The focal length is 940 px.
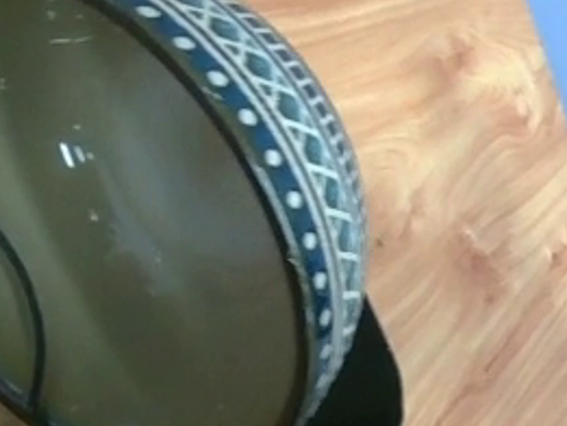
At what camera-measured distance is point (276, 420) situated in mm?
173

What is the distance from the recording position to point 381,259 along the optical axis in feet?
1.231

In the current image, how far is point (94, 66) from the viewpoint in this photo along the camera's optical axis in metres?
0.166

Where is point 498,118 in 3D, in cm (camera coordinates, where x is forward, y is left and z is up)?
(48.1, -11.1, 4.8)

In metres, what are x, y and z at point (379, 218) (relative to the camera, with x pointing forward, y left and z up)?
(0.380, -0.039, -0.003)

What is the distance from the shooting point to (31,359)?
0.727 ft

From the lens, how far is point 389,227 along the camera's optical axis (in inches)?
15.13

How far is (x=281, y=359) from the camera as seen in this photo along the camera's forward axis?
166mm

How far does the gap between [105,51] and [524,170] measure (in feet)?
1.198

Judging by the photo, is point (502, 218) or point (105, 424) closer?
point (105, 424)

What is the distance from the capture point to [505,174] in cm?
47.3

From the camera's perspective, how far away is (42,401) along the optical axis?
0.719ft

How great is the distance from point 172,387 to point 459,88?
30.0 centimetres

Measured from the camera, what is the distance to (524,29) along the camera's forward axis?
0.532 metres

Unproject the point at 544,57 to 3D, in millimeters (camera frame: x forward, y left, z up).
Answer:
(546, -152, 89)

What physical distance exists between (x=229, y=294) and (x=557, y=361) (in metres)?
0.338

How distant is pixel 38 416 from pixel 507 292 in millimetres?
283

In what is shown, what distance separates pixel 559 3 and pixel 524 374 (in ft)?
0.844
